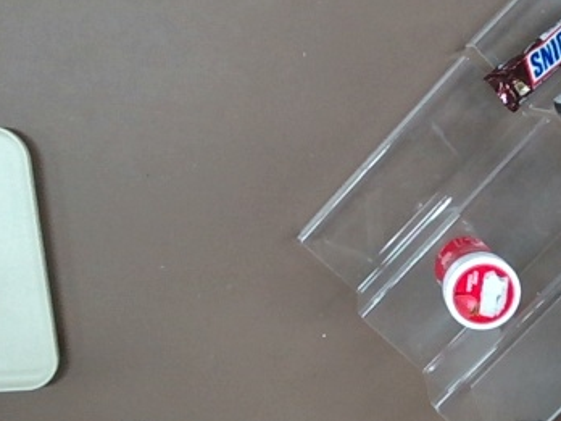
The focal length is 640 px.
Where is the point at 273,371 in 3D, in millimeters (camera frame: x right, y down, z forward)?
(-7, 160, 643)

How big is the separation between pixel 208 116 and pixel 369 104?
0.495 ft

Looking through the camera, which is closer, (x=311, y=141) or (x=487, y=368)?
(x=487, y=368)

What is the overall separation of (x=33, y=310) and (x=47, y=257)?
5.5 centimetres

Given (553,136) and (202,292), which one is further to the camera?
(202,292)

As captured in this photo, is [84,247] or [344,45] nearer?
[344,45]

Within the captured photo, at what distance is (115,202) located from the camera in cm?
64.3

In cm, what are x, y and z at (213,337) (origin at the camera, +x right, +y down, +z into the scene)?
(-6.5, 12.6, 64.9)

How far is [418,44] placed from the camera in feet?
1.872

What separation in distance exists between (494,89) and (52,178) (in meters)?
0.418

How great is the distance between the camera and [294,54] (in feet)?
1.936

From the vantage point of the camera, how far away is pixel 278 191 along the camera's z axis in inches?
24.20

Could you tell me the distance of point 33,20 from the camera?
2.056 ft

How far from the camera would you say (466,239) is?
0.445m

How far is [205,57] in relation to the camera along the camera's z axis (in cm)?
60.4

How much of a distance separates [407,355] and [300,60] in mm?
298

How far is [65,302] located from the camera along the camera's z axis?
667 millimetres

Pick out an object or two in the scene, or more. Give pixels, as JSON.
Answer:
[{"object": "clear acrylic stepped stand", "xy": [560, 197]}]
